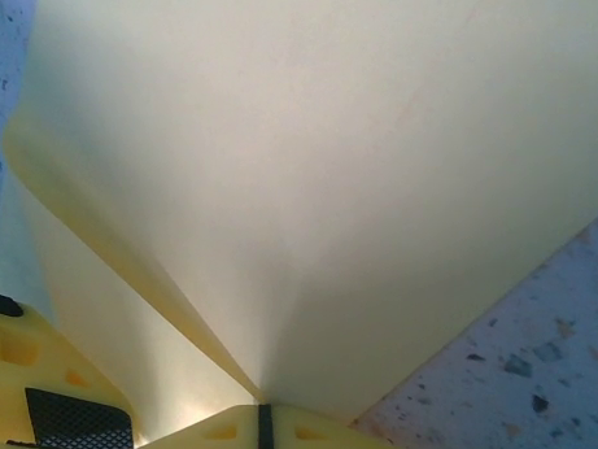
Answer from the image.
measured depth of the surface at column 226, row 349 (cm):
9.6
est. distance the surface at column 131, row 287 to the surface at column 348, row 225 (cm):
5.5
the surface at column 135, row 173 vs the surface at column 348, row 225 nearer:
surface at column 348, row 225
